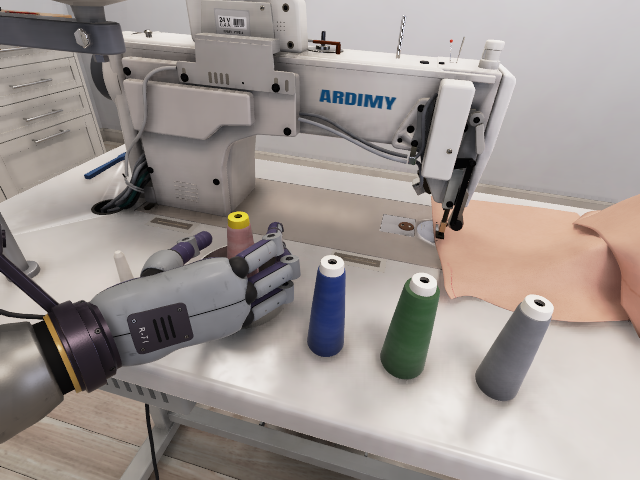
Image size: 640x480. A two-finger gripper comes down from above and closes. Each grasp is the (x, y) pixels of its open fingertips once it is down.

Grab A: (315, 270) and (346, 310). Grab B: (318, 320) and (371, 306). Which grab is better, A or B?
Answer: A

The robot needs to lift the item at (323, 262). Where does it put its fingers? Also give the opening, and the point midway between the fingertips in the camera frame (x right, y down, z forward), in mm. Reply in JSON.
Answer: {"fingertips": [[300, 302], [356, 278]], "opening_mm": 64, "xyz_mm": [9, 46, 330]}

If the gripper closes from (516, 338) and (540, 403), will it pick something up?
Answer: No

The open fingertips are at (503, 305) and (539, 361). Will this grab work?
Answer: Yes

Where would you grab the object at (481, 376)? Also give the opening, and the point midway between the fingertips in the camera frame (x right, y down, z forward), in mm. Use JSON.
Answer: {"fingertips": [[494, 317], [556, 349]], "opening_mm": 50, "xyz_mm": [170, 77, 299]}

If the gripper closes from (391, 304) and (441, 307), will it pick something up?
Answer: Yes

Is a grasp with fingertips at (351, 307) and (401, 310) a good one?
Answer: No

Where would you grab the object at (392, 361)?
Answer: [[382, 302], [451, 312]]

